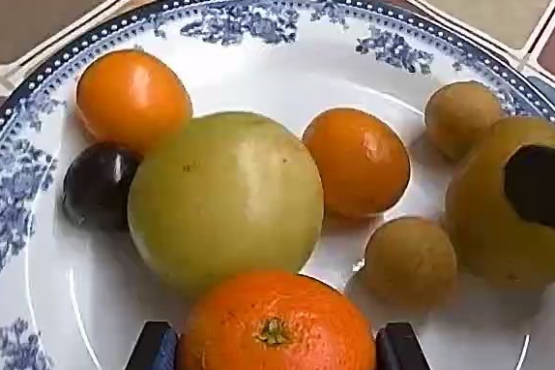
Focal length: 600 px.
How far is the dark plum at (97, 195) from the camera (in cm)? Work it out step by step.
True size: about 2.6 cm
Edges: (91, 231), (106, 143)
Size in the image = sqrt((106 - 91)^2 + (231 - 143)^2) = 89 px
Depth = focal length * true size / size in the image = 600 * 2.6 / 89 = 17.5 cm
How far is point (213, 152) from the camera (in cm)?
13.7
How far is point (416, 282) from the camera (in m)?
0.159
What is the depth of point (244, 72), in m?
0.213
